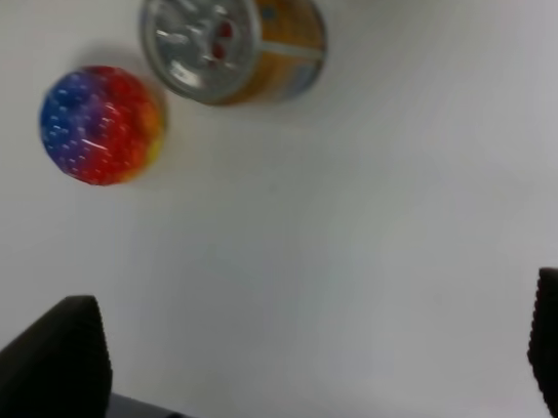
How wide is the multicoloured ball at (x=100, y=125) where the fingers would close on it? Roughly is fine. It measures about 7 cm.
